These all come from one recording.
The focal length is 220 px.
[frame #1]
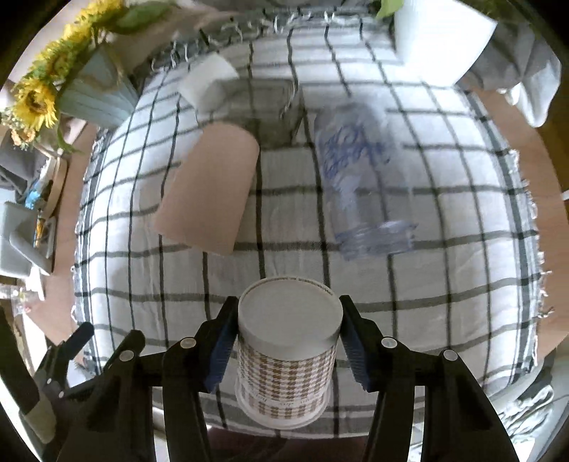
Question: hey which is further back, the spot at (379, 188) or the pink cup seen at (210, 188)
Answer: pink cup seen at (210, 188)

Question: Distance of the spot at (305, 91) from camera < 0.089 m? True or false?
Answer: False.

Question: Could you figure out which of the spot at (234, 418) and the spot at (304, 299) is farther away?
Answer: spot at (234, 418)

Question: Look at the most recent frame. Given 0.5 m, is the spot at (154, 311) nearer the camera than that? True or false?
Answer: True.

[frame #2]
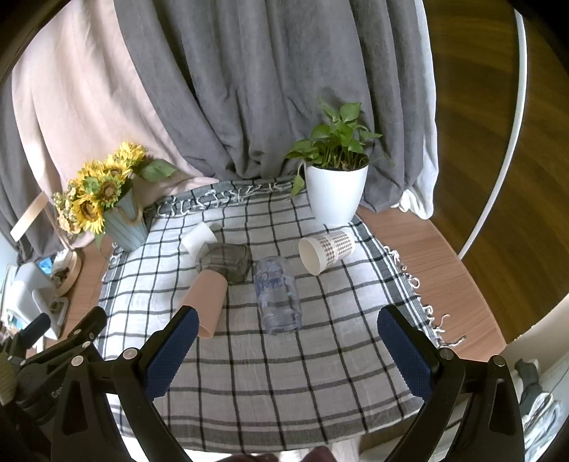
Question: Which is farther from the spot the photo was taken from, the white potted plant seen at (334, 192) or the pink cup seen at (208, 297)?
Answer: white potted plant

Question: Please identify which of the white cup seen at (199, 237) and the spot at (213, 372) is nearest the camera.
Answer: spot at (213, 372)

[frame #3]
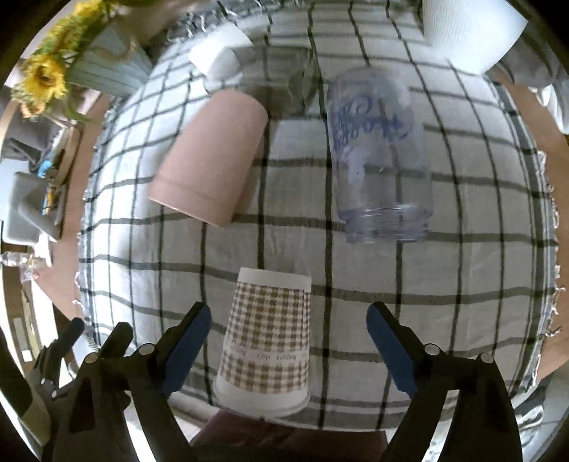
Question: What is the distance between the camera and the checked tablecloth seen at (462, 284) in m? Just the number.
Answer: 0.14

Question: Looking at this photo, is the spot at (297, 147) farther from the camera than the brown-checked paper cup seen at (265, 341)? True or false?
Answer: True.

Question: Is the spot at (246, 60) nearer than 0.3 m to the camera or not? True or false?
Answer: True.

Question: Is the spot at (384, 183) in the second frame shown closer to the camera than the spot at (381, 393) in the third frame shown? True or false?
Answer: False.

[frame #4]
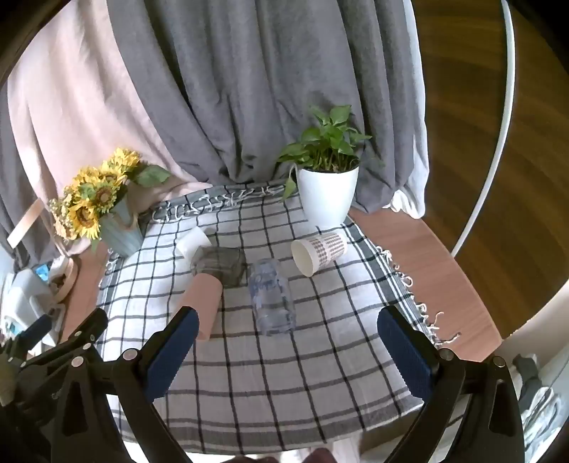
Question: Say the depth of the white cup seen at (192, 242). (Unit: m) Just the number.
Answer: 0.44

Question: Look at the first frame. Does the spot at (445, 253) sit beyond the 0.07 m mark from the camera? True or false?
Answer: True.

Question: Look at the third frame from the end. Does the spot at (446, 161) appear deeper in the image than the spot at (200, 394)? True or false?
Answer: True.

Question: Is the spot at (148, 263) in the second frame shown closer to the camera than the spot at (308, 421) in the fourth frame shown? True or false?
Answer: False.

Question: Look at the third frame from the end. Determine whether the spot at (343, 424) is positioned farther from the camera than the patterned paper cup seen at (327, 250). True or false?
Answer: False.

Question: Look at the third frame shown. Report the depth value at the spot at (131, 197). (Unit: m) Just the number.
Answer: 0.23

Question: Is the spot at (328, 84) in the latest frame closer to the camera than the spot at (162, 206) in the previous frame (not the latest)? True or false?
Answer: False.

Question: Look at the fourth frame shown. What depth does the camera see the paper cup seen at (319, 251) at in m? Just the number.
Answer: 0.39

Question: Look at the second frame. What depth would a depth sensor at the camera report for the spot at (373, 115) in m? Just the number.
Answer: 0.41

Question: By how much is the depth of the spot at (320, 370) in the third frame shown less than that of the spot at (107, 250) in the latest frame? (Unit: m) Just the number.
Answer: 0.37

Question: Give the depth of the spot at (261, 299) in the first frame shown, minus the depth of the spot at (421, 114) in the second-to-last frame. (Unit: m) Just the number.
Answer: -0.06

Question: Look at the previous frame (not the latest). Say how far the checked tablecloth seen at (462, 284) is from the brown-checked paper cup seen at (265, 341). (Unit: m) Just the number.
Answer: 0.17

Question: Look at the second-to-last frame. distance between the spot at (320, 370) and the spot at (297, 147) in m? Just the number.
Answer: 0.20

